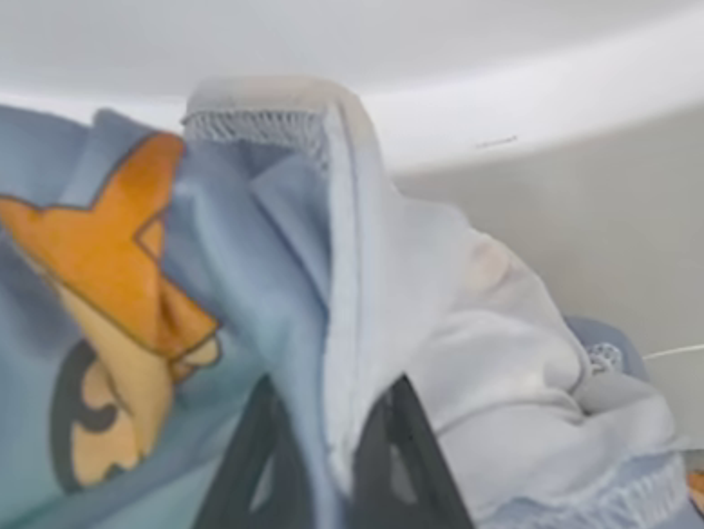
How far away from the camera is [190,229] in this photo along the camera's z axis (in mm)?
97

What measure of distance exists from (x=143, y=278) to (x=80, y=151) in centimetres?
1.8

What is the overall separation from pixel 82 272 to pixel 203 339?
15mm

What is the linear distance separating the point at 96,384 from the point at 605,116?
151 mm

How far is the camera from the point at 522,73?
0.212 m

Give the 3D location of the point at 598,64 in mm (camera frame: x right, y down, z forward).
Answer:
(58, -47, 209)

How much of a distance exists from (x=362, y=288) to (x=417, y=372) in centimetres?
1.8

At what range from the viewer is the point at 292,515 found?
0.266 feet

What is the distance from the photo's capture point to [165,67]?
0.202 m

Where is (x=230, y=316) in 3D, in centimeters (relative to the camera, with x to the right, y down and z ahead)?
(-1.3, 0.6, 9.6)

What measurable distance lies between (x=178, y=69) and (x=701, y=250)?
0.171 meters

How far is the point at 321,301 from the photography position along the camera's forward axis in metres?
0.097

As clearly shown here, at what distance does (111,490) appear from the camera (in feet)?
0.326

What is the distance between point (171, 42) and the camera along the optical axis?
0.646ft

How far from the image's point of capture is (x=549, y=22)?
0.205 metres

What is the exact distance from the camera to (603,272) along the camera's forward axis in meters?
0.280

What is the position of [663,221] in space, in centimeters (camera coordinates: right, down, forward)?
(9.0, -1.2, 25.8)
